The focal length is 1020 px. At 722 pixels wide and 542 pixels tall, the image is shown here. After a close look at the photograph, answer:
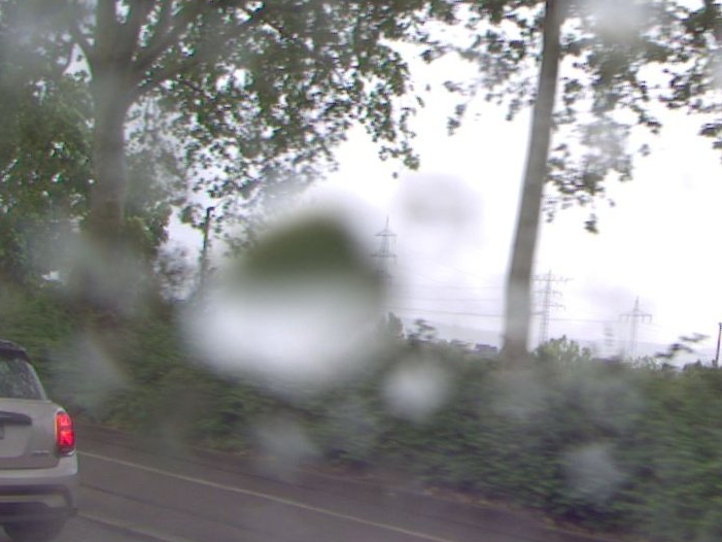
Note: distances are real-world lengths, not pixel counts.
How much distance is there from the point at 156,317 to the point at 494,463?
7867 mm

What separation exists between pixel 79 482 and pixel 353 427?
19.5 feet

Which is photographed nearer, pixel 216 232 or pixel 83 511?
pixel 83 511

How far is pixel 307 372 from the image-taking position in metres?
13.3

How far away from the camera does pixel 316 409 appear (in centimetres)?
1274

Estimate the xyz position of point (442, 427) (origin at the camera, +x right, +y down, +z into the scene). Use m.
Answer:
(0.94, 1.73, 11.66)

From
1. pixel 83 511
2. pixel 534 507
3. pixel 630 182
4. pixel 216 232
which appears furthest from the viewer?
pixel 216 232

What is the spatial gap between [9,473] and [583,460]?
19.0 ft

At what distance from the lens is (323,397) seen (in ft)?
41.8

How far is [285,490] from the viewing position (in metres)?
11.0

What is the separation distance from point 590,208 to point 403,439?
5673mm

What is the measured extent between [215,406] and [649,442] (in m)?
6.22

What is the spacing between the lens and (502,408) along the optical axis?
448 inches

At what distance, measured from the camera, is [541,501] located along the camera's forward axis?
10431 mm

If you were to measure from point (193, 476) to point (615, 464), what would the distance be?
4666 millimetres

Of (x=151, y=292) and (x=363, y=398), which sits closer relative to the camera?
(x=363, y=398)

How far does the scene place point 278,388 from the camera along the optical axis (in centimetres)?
1321

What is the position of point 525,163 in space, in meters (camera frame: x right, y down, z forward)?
(2.05, -1.29, 12.63)

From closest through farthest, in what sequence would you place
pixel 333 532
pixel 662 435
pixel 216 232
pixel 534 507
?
pixel 333 532 → pixel 662 435 → pixel 534 507 → pixel 216 232

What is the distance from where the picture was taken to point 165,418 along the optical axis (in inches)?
574

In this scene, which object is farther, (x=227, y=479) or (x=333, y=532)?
(x=227, y=479)

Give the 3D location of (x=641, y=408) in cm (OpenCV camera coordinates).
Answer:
(294, 138, 1036)

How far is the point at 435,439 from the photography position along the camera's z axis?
38.7 feet
